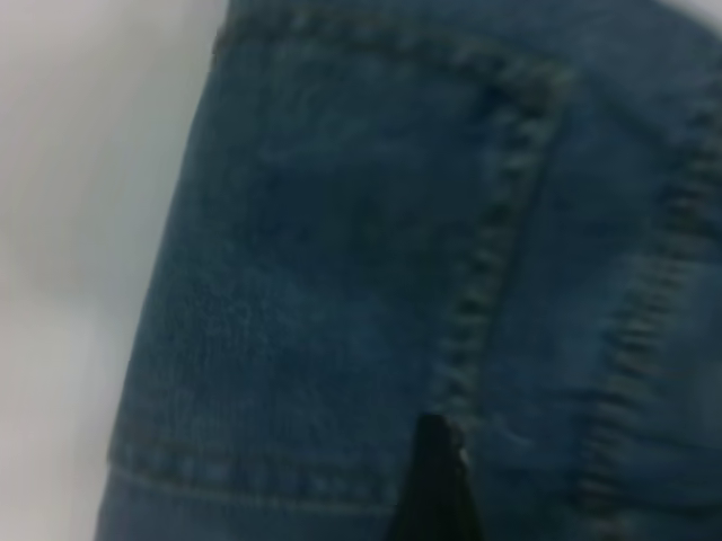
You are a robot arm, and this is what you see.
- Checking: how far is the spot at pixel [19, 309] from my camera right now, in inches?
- ~9.1 inches
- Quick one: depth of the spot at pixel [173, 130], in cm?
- ~23.5 centimeters
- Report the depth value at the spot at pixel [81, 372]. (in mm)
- ~234 millimeters
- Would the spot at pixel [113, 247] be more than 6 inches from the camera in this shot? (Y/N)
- Y
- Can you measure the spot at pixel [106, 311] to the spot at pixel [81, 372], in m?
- ~0.022 meters
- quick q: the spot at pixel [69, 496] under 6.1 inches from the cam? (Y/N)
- N
